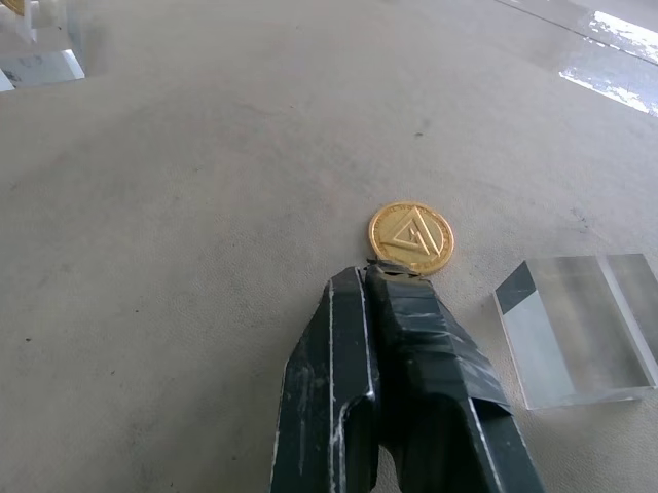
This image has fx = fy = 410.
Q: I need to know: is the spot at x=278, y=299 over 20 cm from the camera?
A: No
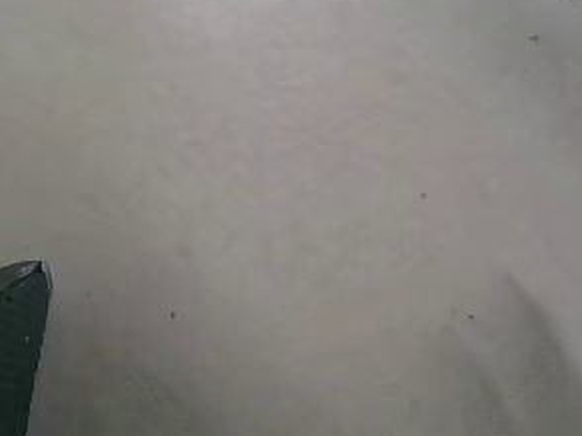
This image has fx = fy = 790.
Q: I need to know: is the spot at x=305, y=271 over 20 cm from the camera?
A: No
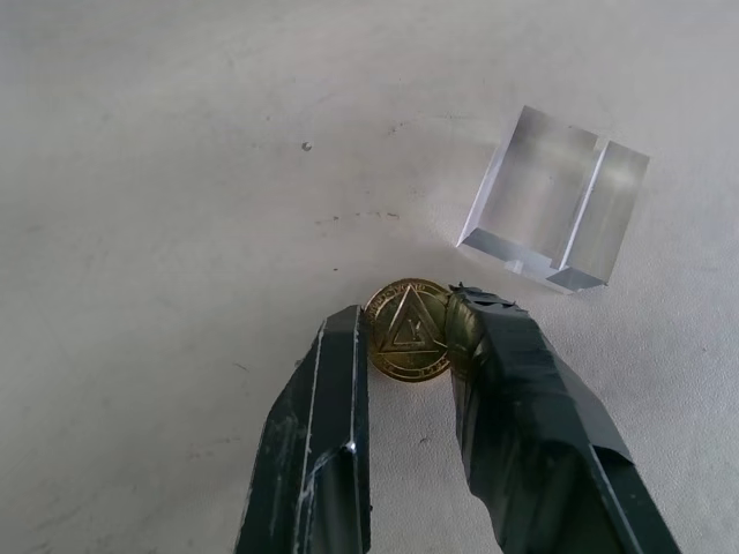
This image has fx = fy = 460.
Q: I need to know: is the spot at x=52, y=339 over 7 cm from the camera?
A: Yes
